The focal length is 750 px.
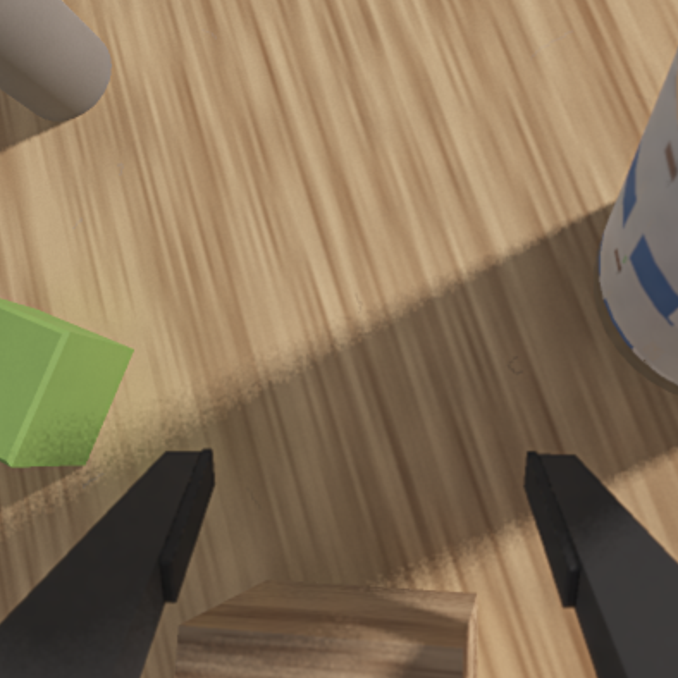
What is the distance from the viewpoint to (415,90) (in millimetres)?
210

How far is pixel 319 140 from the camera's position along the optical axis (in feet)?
0.704

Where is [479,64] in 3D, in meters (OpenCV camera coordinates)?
(0.040, -0.077, 0.207)

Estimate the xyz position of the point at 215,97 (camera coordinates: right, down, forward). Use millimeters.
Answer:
(-37, -73, 224)

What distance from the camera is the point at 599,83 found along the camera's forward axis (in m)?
0.198

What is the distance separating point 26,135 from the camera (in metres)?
0.237

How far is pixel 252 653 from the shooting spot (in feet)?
0.471

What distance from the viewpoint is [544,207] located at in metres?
0.197

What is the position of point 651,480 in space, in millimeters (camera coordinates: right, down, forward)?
(75, 34, 182)

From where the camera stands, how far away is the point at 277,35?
0.730 feet

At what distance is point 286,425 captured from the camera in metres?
0.204

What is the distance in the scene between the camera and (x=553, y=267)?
0.194 meters
